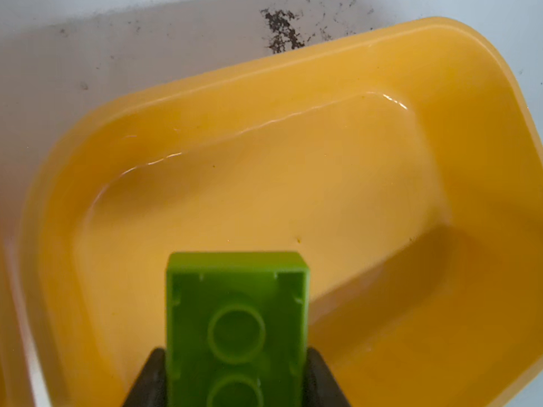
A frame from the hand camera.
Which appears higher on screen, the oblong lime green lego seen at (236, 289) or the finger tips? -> The oblong lime green lego seen at (236, 289) is higher in the frame.
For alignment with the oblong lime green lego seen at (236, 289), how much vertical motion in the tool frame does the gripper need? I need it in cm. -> Estimate: 2.7cm up.
